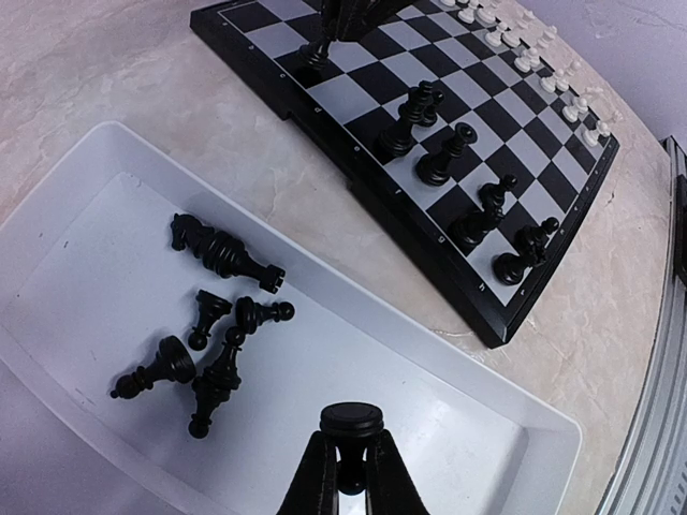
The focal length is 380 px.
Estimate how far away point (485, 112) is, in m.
0.238
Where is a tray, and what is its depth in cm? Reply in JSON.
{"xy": [97, 287], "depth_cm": 14.3}
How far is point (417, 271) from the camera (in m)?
0.194
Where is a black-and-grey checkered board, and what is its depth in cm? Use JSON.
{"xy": [528, 142], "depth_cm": 24.1}
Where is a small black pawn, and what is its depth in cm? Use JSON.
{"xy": [251, 313], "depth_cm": 14.9}
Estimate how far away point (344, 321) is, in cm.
17.1
